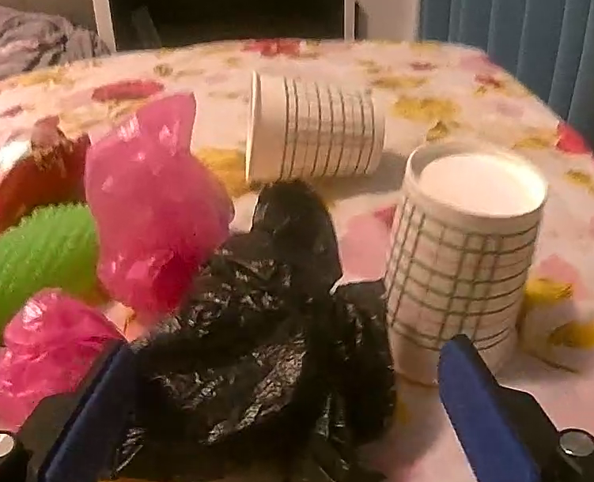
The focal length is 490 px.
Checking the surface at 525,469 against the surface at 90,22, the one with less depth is the surface at 525,469.
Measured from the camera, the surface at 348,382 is 13.7 cm away.
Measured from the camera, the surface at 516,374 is 18.0 cm away.
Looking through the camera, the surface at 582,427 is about 15.6 cm away.
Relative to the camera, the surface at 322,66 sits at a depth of 47.6 cm.
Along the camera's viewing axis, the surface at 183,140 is 17.9 cm out.
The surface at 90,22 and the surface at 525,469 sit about 165.2 cm from each other.
